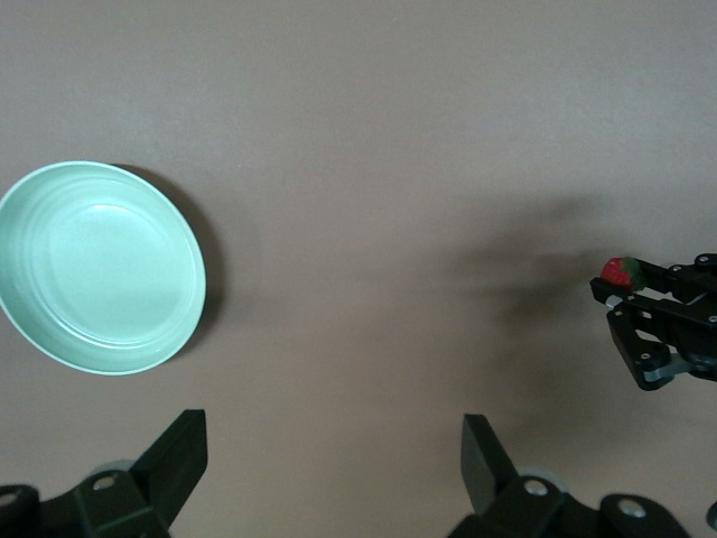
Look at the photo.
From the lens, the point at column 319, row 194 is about 0.39 meters away.
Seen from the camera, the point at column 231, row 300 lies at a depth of 0.42 meters.
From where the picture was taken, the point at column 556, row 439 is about 0.44 meters away.
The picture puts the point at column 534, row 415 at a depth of 0.44 meters.
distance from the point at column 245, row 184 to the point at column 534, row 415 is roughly 0.36 meters
